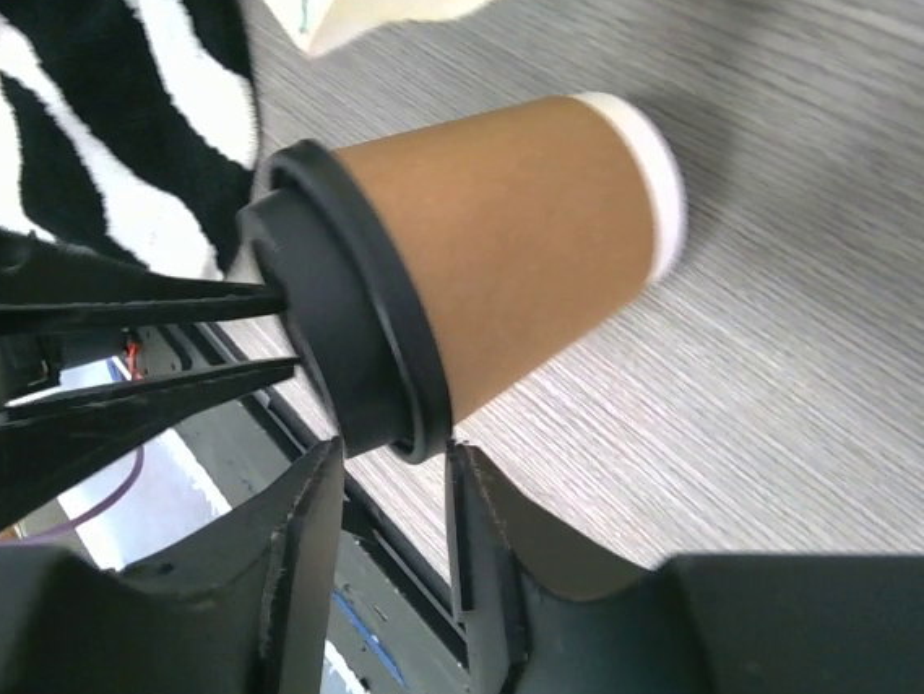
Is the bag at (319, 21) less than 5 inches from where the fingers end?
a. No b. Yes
b
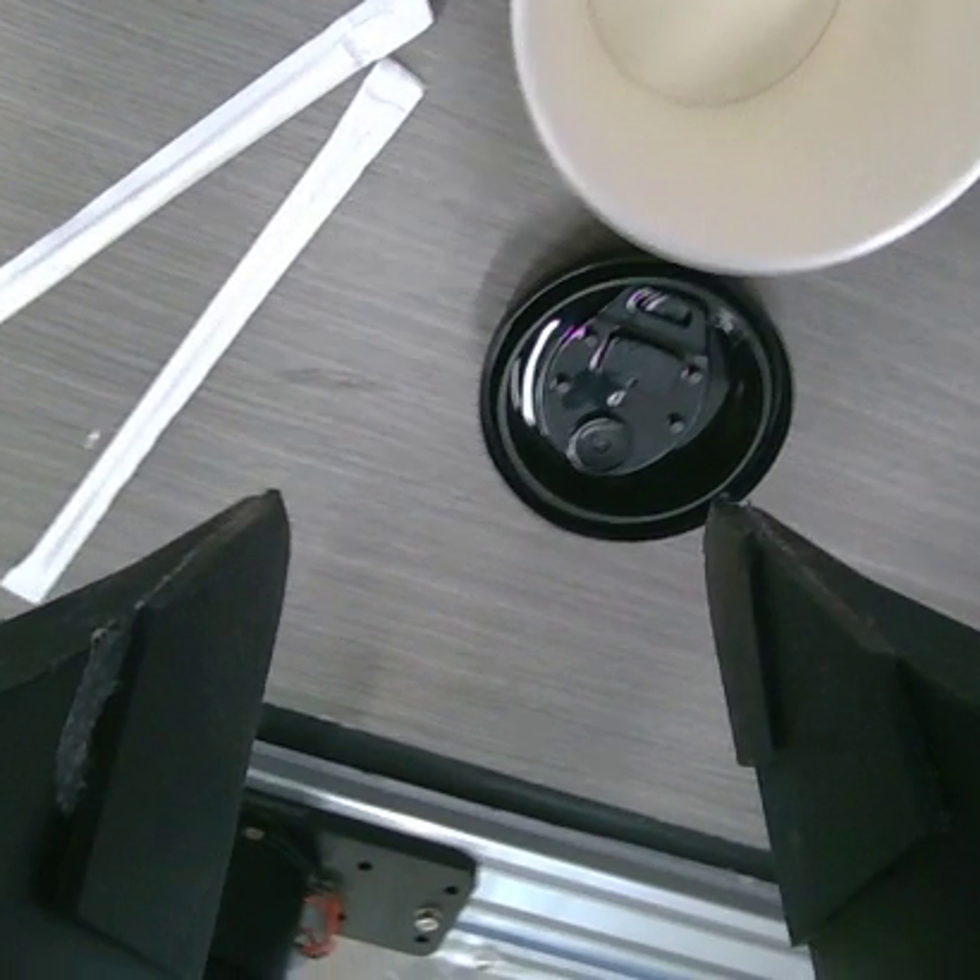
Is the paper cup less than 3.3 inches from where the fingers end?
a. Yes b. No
b
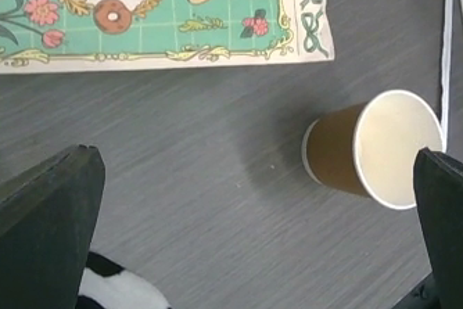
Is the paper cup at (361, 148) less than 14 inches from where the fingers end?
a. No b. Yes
b
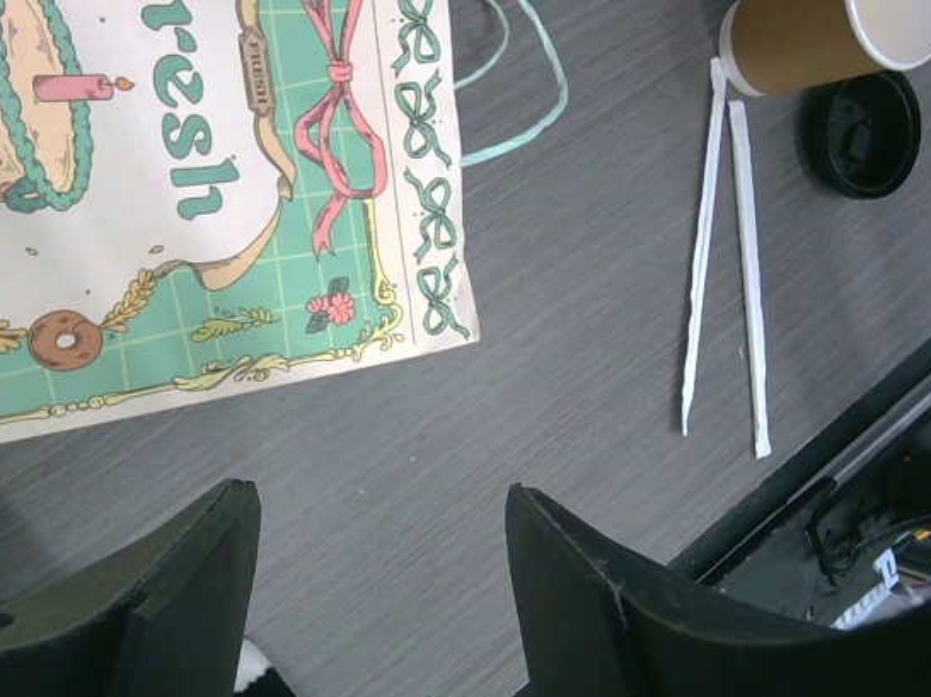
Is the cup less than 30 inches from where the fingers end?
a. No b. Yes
b
